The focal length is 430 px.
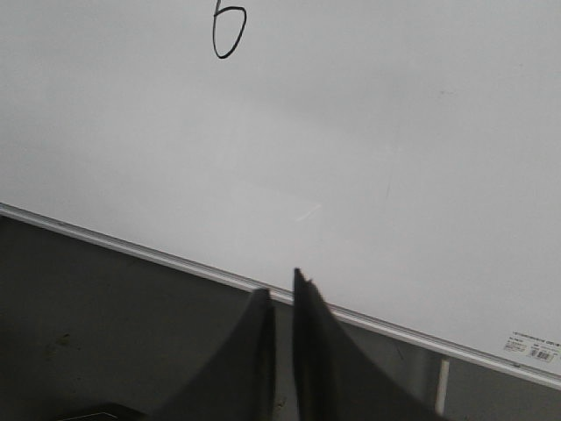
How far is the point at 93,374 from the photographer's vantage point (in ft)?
3.644

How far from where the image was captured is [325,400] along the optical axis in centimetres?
8.4

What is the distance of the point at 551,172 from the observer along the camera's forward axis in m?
0.343

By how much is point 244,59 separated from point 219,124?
0.066m

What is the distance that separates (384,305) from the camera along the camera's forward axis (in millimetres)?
448

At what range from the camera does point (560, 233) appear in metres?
0.362

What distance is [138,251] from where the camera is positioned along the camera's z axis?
507 mm

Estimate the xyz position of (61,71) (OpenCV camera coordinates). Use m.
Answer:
(-0.210, -0.125, 0.424)

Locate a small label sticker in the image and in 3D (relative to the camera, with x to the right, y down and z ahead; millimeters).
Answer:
(534,346), at (248, 141, 421)

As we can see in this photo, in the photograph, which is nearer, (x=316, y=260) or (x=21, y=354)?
(x=316, y=260)

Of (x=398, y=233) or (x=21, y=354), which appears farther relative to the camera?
(x=21, y=354)

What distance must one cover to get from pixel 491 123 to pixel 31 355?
4.017 ft

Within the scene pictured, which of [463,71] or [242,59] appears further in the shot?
[242,59]

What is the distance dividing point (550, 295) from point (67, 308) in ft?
3.789

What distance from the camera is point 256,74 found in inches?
14.68

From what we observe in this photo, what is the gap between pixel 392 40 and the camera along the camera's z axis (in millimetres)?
331

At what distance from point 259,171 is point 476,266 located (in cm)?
21.9

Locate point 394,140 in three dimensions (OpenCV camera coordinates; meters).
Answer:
(0.098, -0.050, 0.366)
